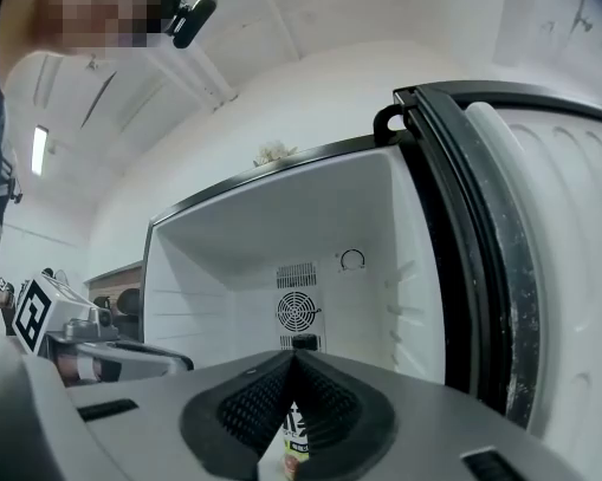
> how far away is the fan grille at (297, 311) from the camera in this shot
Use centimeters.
approximately 34.8 centimeters
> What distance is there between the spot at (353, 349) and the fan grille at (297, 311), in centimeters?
approximately 13.3 centimeters
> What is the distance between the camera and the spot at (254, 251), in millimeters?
approximately 366 millimeters
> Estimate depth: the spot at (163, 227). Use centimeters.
approximately 26.1 centimeters
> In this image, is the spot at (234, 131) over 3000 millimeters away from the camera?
nope
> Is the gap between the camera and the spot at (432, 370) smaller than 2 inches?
nope
